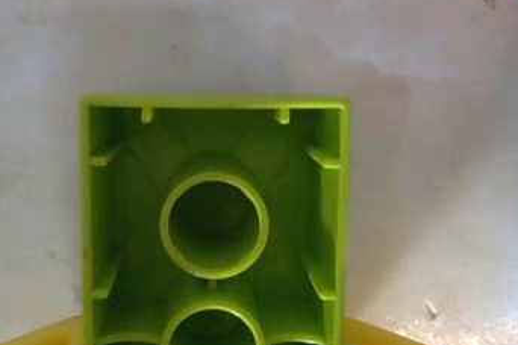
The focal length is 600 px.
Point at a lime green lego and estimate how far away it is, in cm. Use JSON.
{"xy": [214, 197], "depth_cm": 8.6}
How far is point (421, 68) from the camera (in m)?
0.092
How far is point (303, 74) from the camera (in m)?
0.092
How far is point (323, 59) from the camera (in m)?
0.092
